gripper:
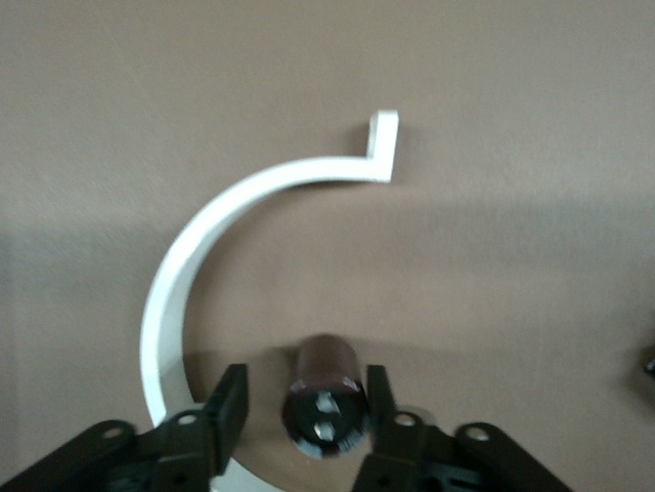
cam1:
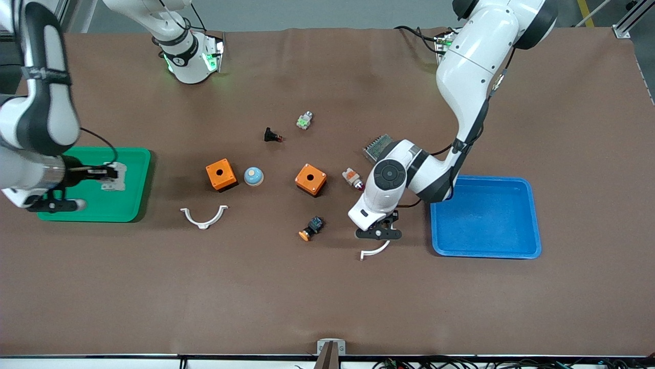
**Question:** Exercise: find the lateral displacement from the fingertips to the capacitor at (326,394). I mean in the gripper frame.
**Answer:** right by 0.9 centimetres

